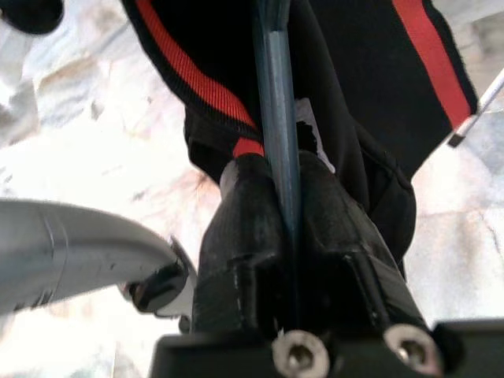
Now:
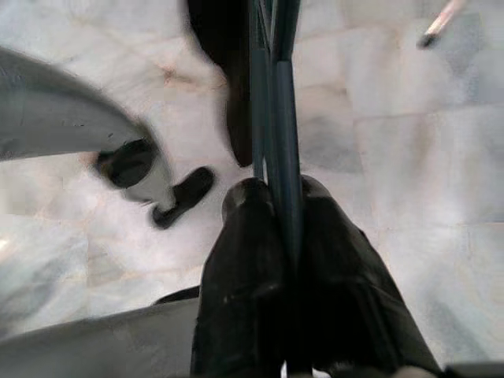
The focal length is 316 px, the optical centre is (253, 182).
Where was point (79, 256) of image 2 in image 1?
[104, 368]
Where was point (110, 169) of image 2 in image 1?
[141, 297]
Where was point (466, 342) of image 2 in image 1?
out of view
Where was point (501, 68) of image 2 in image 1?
out of view
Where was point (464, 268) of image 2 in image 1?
out of view
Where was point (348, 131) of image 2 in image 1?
hidden
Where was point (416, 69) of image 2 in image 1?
[449, 167]
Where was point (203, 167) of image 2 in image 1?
hidden
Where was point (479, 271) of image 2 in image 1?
out of view
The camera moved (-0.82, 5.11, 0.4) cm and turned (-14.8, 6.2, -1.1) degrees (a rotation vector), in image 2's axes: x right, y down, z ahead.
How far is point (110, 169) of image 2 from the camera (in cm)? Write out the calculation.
In image 1: (141, 297)
Lens distortion: small
Corrected for the turn = (141, 297) rotated by (14.8, -6.2, 1.1) degrees = (107, 211)
Disparity in y = 211 - 169 = 42 px
Pixels from centre = 211 - 182 = 29 px
Depth = (focal length · move down - pixels from centre · move ahead) / disparity = (316 · 5.11 - 29 · 0.4) / 42 = (1614.76 - 11.6) / 42 = 1603.16 / 42 = 38.2 cm
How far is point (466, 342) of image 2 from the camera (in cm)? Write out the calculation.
In image 1: out of view, so can't triangulate
Estimated depth ≈ 61.2 cm
